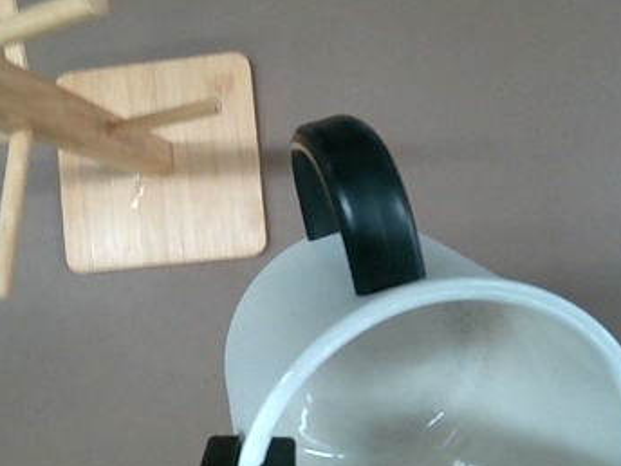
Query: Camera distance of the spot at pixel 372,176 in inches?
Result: About 5.7 in
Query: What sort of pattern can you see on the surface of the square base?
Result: A light wood grain
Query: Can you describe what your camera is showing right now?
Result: I see a white mug with a dark handle close to my camera, next to a wooden stand with pegs and a square base, on a plain brownish-grey surface.
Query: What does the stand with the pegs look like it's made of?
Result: It seems to be made of light-coloured wood or bamboo.
